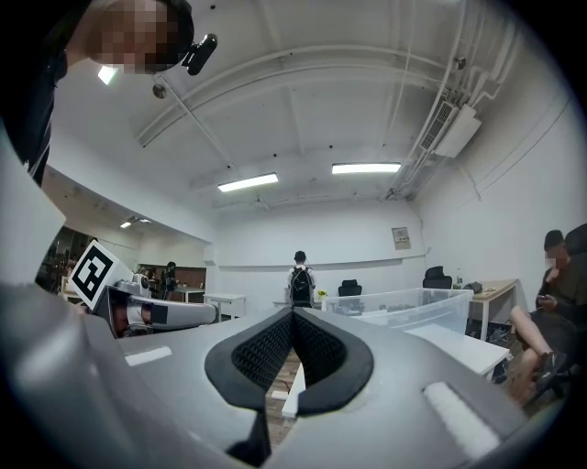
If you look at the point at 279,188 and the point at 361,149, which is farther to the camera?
the point at 279,188

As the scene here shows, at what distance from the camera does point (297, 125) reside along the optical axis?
71.90 inches

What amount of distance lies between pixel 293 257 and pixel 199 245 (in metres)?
3.11

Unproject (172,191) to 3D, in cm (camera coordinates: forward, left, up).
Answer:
(252.3, 274.8, 104.6)

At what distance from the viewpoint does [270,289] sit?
3324mm

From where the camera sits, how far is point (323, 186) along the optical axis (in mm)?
3271

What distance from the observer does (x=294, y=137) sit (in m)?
2.15

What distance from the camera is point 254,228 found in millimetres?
3798

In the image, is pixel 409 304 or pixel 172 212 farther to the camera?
pixel 172 212

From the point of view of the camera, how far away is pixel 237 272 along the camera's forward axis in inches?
142.42

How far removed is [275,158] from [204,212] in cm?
247.5

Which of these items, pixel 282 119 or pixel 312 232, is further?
pixel 312 232

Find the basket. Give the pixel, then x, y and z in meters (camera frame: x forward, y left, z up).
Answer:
(404, 307), at (0.644, -0.675, -0.422)

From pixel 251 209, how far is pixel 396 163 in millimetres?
3687

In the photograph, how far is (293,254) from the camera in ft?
11.18

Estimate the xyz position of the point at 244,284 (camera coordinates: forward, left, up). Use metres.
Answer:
(3.493, 1.282, -1.265)

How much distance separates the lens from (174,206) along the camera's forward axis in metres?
2.59

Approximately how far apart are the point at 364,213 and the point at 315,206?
4.279ft
